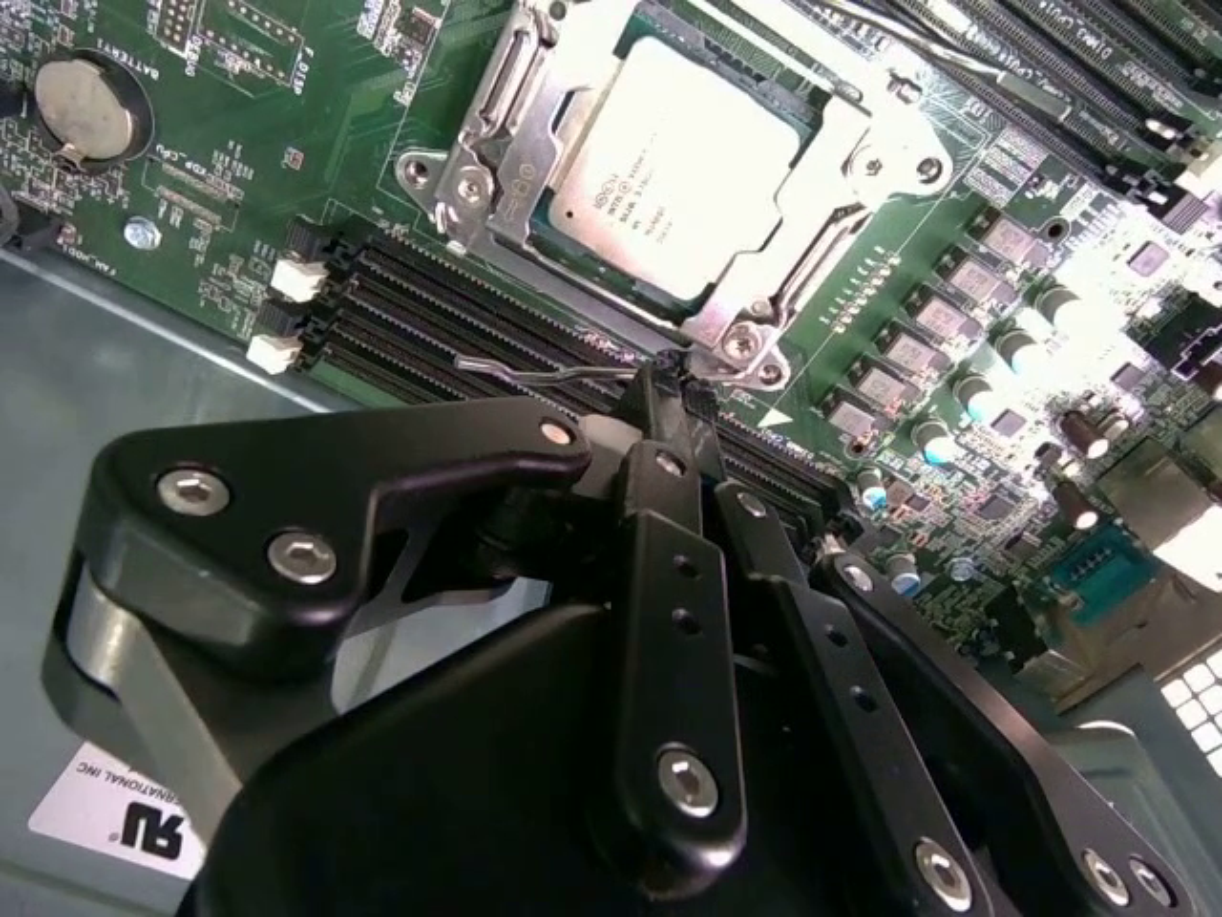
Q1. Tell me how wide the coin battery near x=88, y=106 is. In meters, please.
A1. The coin battery near x=88, y=106: about 0.023 m.

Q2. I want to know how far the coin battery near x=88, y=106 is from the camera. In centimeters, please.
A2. 15.7 cm from the camera.

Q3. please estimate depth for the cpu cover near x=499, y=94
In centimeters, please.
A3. 15.0 cm.

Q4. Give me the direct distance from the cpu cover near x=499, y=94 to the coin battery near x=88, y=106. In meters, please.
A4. Looks like 0.087 m.

